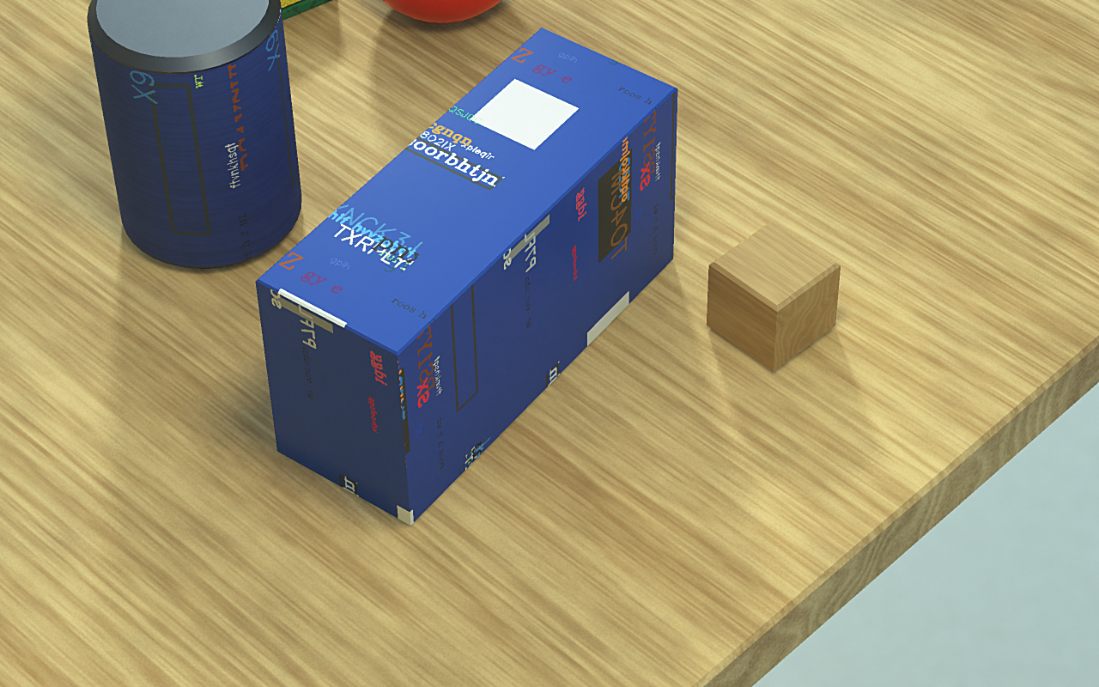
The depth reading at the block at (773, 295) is 40.1 inches.
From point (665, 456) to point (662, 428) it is 0.6 inches.
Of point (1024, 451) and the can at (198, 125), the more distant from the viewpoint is point (1024, 451).
